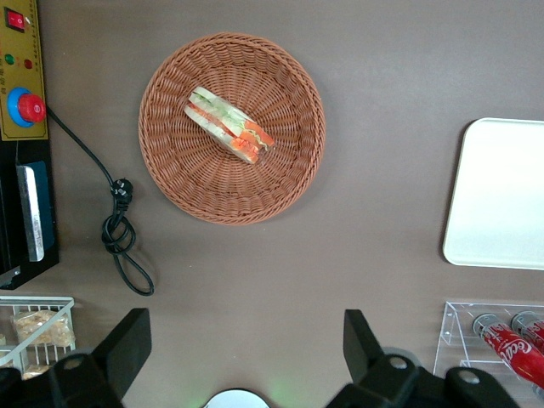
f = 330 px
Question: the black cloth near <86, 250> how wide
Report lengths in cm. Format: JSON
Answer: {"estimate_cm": null}

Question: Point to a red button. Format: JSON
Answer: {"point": [22, 106]}

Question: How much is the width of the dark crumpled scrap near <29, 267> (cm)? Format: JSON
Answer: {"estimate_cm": null}

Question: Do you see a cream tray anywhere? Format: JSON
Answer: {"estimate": true}

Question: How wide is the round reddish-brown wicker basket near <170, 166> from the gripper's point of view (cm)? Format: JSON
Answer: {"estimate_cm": 29.2}

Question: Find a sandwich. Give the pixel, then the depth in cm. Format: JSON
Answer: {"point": [229, 125], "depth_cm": 44.9}

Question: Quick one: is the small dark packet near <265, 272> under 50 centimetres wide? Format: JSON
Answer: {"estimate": null}

